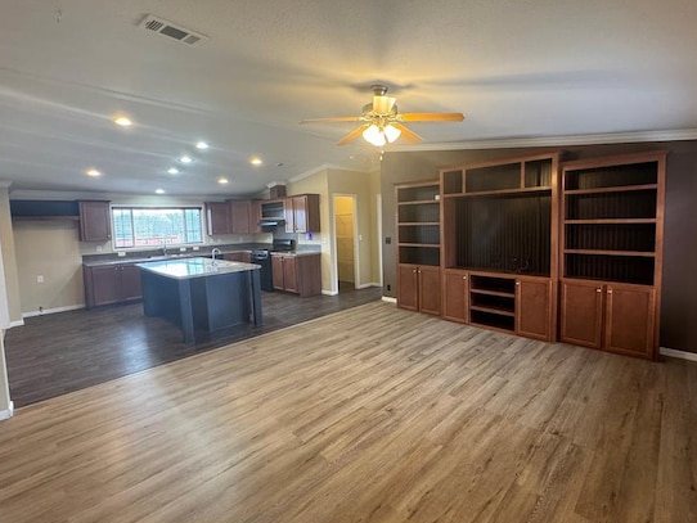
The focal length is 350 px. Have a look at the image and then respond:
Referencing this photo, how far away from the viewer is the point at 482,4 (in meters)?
1.55

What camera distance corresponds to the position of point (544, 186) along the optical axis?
412cm

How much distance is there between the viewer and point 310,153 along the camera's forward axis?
6.19 meters

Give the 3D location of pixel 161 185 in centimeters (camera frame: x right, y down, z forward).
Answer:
(-387, -160, 723)

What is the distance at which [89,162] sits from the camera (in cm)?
538

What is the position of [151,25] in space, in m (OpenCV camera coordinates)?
(-1.12, -1.35, 1.93)

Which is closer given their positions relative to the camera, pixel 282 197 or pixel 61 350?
pixel 61 350

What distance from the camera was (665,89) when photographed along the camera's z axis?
93.5 inches

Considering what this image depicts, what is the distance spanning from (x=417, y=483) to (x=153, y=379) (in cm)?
282

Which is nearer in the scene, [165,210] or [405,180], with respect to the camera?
[405,180]

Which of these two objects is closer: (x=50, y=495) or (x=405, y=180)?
(x=50, y=495)

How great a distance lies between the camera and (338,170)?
24.0ft

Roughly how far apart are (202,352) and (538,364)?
382 centimetres

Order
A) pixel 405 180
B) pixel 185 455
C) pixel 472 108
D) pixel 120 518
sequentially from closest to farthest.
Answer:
pixel 120 518 → pixel 185 455 → pixel 472 108 → pixel 405 180

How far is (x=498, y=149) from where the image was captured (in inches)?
188

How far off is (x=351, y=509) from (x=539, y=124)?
386cm

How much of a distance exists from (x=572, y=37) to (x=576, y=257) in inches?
124

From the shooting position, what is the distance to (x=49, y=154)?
4857 mm

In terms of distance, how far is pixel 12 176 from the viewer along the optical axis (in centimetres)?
553

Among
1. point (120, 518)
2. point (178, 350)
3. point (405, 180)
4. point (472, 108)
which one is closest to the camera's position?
point (120, 518)

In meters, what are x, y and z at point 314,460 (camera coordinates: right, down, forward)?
(-0.22, 1.30, 2.35)

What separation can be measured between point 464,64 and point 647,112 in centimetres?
203

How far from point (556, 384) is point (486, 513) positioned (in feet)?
5.83
